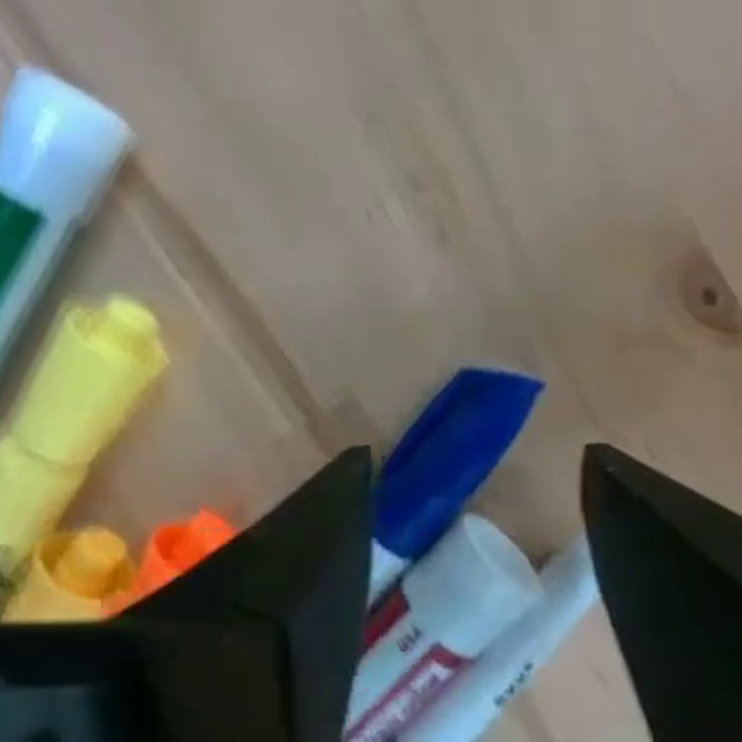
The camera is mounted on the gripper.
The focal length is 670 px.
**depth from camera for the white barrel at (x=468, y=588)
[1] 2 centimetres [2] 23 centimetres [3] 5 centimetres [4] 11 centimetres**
[4] 11 centimetres

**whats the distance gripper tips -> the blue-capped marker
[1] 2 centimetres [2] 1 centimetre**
[2] 1 centimetre

